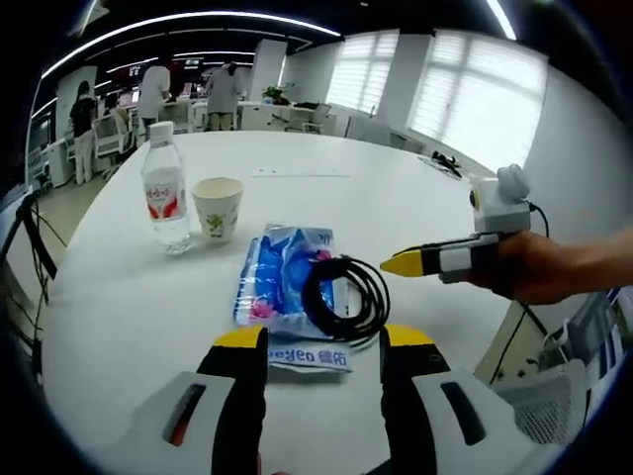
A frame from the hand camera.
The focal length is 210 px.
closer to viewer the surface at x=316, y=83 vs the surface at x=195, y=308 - the surface at x=195, y=308
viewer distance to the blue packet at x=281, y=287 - 0.7ft
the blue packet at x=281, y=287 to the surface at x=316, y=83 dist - 18.9ft
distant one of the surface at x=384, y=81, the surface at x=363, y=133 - the surface at x=384, y=81
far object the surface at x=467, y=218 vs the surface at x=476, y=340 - the surface at x=467, y=218
